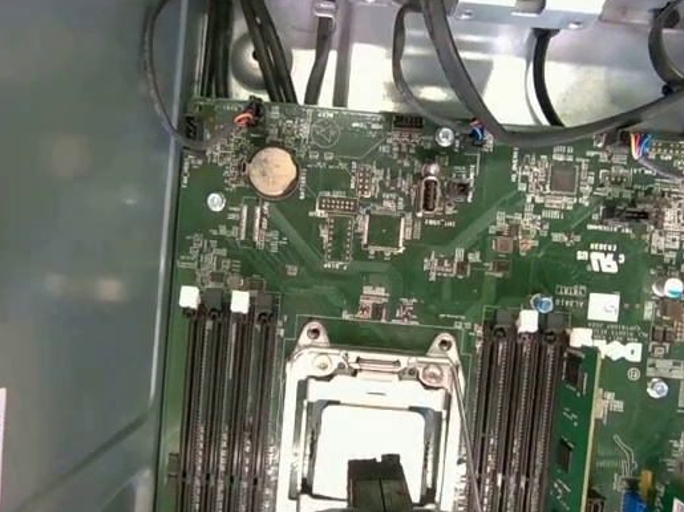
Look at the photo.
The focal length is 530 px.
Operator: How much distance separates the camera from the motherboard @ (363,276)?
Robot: 22.4 cm
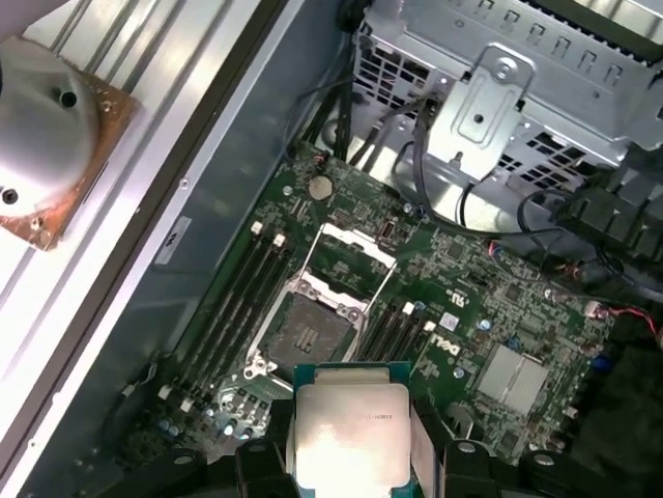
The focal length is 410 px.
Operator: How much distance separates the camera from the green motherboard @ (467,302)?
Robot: 33.6 cm
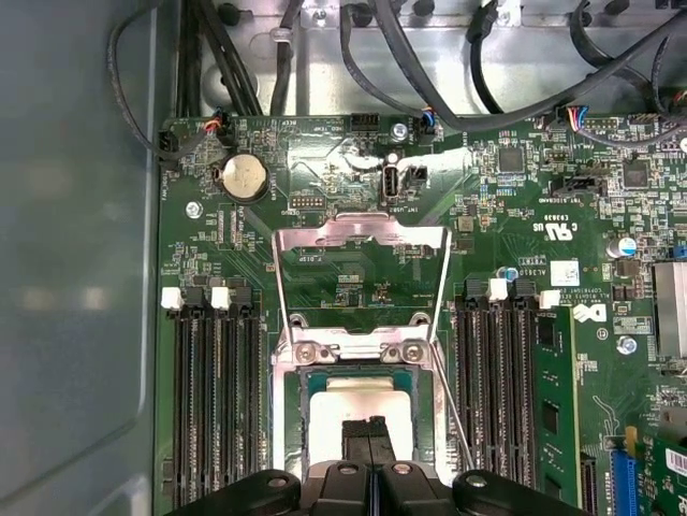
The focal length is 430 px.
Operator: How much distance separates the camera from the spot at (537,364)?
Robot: 18.2 cm
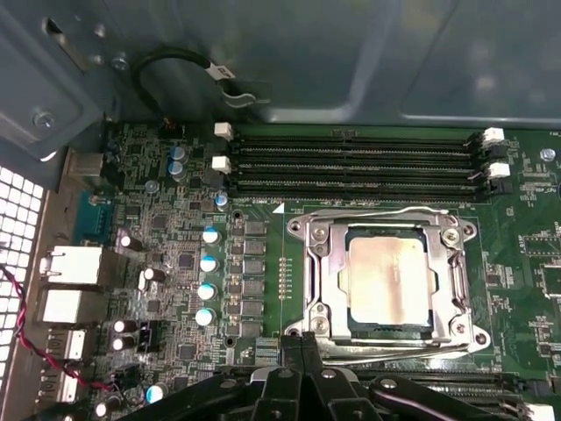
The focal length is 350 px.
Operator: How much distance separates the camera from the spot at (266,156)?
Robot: 19.8 cm
